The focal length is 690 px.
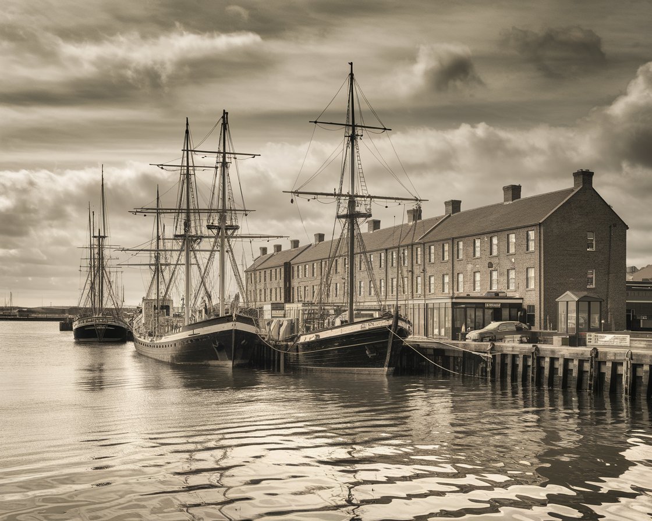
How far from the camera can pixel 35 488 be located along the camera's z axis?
41.4ft

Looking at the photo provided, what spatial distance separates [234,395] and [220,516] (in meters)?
17.5

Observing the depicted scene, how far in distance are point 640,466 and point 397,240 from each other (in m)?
53.3

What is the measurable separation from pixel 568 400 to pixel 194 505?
1807cm

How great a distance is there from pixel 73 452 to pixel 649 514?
12.1 m

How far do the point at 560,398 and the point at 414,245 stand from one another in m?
38.6

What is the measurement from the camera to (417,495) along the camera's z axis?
12.1m

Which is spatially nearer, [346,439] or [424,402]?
[346,439]

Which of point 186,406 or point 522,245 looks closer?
point 186,406

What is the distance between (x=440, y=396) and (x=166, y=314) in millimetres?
40587

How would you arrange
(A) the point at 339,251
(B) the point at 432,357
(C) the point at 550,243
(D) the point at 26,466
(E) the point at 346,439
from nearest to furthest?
1. (D) the point at 26,466
2. (E) the point at 346,439
3. (B) the point at 432,357
4. (C) the point at 550,243
5. (A) the point at 339,251

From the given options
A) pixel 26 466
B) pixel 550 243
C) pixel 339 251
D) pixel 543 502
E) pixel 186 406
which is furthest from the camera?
pixel 339 251

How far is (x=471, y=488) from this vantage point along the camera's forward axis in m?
12.6

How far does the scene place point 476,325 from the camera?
157ft

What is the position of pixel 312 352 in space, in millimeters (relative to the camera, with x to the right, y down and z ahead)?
(-770, 5191, 39000)

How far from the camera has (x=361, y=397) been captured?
2666cm

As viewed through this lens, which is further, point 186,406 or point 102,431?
point 186,406

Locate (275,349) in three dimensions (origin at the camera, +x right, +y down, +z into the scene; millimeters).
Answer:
(-3073, 5454, 42312)

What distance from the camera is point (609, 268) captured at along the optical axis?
170 feet

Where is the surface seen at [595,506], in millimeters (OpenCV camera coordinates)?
(4530, 4148, 11664)

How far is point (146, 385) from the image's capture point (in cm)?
3322

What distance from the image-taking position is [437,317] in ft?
163

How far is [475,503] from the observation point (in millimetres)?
11688
